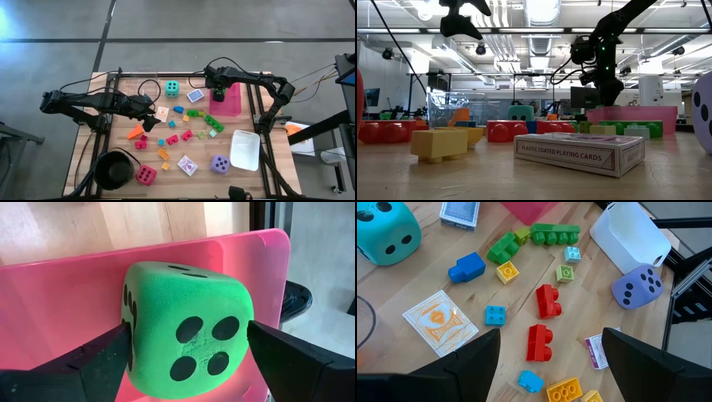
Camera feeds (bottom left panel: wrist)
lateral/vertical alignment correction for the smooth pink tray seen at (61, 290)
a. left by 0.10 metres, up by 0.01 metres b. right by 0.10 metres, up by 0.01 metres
a
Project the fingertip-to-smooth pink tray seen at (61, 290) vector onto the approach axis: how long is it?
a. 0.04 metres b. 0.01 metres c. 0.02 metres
a
